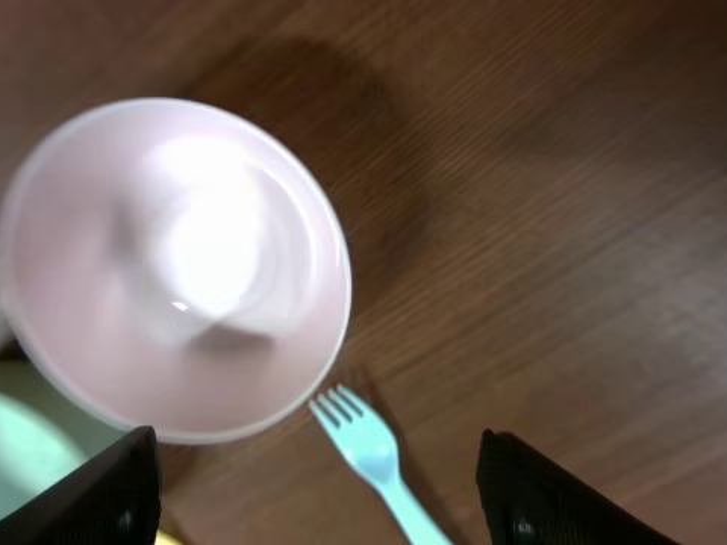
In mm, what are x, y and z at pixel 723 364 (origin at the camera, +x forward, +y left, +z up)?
(223, -157, -40)

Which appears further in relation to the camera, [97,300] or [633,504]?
[633,504]

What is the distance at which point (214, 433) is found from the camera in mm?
190

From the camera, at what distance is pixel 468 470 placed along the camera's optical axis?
238 millimetres

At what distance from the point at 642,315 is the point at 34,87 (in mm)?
270

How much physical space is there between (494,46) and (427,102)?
0.103 feet

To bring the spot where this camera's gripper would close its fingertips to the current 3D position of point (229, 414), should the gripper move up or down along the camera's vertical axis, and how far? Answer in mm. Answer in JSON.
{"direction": "down", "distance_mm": 24}

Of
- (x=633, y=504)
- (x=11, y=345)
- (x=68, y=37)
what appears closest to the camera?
(x=68, y=37)

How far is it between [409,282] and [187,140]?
107 mm

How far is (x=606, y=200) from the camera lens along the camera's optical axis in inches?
8.00

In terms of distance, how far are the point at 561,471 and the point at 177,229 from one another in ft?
0.573

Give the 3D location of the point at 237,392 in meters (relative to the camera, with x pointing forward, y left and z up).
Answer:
(0.208, 0.054, -0.052)

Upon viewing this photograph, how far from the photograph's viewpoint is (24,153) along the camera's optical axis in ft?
0.641

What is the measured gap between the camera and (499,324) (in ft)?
0.714

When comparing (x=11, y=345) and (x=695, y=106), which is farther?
(x=11, y=345)

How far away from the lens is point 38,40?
0.184 m

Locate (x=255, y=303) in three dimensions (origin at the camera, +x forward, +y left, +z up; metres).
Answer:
(0.212, 0.047, -0.014)

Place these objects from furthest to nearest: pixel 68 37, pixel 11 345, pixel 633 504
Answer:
pixel 633 504
pixel 11 345
pixel 68 37

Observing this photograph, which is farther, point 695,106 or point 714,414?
point 714,414

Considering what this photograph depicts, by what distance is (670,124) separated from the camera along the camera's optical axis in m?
0.195

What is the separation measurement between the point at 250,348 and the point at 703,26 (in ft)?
0.712

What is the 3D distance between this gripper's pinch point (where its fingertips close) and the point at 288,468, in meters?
0.159

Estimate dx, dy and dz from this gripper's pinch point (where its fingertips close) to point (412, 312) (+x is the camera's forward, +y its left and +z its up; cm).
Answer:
(12.1, -2.7, 1.7)

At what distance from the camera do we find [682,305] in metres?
0.216

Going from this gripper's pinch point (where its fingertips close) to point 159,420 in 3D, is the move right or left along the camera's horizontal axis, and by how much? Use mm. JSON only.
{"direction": "left", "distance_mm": 73}

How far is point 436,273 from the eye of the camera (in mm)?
211

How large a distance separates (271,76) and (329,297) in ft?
0.295
